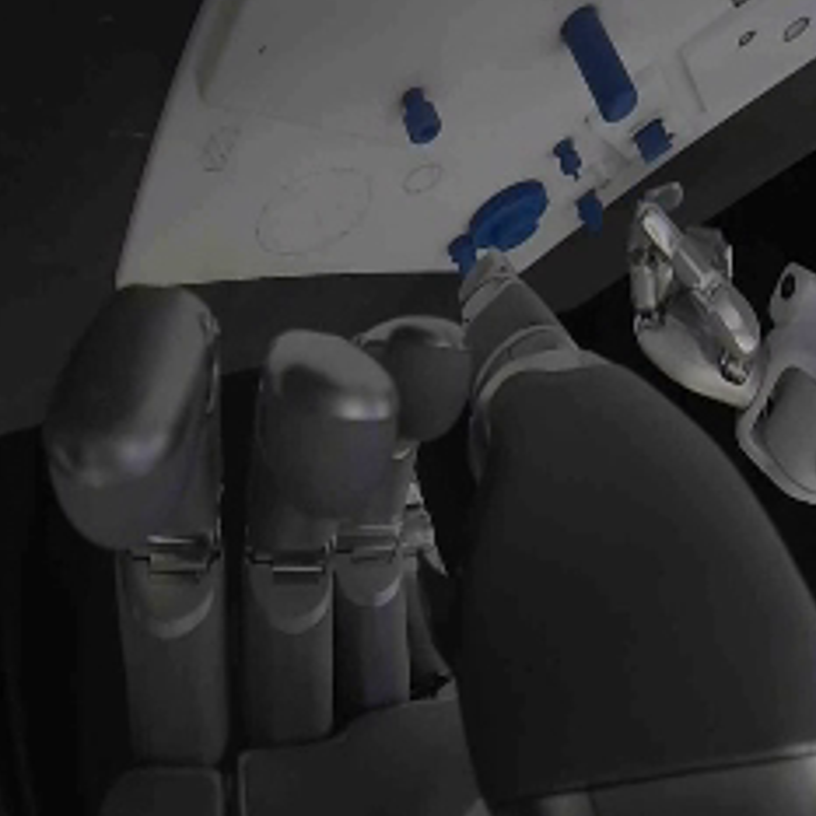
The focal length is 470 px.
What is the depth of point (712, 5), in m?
0.198
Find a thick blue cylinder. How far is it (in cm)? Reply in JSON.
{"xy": [597, 61], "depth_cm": 15.7}
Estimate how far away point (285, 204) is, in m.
0.204
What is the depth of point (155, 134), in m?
0.131
